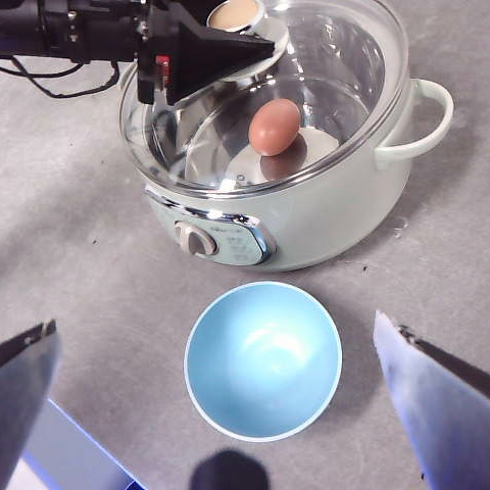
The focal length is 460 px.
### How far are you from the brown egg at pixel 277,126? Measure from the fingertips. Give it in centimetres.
31.4cm

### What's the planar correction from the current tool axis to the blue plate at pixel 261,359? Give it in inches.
Right by 1.3in / down by 6.3in

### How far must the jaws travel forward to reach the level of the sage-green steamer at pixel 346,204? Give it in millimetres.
219mm

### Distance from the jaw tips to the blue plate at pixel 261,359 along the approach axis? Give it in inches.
8.3in

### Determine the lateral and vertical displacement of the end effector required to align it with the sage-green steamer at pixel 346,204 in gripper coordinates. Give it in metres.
Right by 0.094m / down by 0.026m

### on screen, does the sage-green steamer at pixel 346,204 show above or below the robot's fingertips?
Above

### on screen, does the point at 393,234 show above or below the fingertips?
Above

